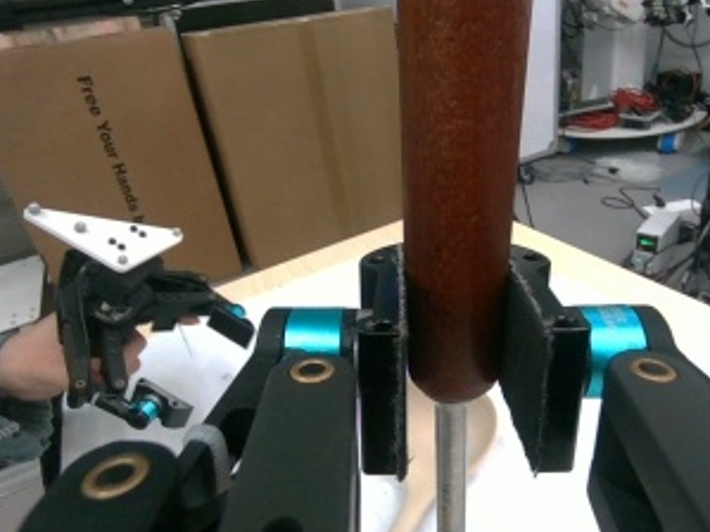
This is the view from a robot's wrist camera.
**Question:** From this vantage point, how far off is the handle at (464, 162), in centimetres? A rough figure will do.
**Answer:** Roughly 8 cm from the viewpoint.

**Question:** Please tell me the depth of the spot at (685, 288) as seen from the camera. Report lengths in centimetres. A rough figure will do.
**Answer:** It's 152 cm away.

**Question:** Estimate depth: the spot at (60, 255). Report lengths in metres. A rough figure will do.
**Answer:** The depth is 1.84 m.

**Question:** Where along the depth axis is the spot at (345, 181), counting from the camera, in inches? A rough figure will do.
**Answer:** Its depth is about 83 in.

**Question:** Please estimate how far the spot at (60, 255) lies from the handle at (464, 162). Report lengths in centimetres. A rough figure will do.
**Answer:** Looks like 203 cm.

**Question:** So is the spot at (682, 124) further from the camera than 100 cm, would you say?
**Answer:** Yes.

